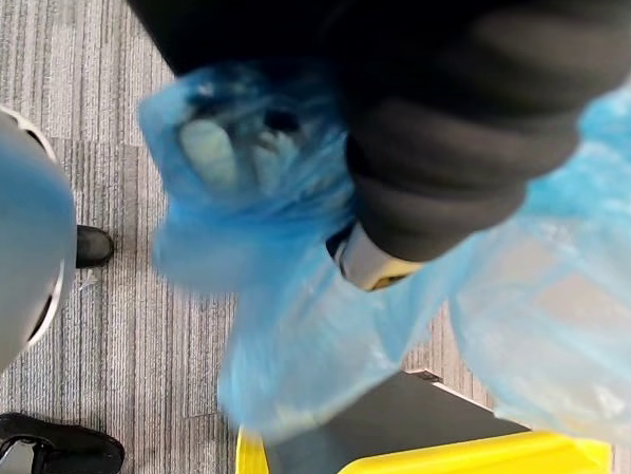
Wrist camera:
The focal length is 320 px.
- What's the depth of the spot at 390,225 in this frame?
Options: 0.08 meters | 0.16 meters
- 0.08 meters
- What's the depth of the spot at 23,60 in this frame?
Options: 0.51 meters | 0.73 meters | 0.35 meters | 1.04 meters
- 0.51 meters
- What's the depth of the spot at 396,100 in this frame?
Options: 0.10 meters | 0.06 meters
- 0.06 meters
- What's the depth of the spot at 344,167 in this frame?
Options: 0.05 meters | 0.21 meters | 0.45 meters | 0.10 meters
- 0.10 meters
